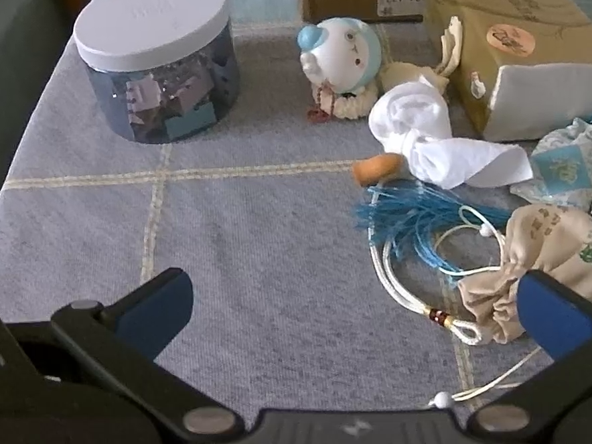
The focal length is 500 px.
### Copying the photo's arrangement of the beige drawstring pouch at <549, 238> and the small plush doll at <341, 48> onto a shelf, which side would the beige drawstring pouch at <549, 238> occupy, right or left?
Right.

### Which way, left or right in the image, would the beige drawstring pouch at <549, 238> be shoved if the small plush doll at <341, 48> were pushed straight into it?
Right.

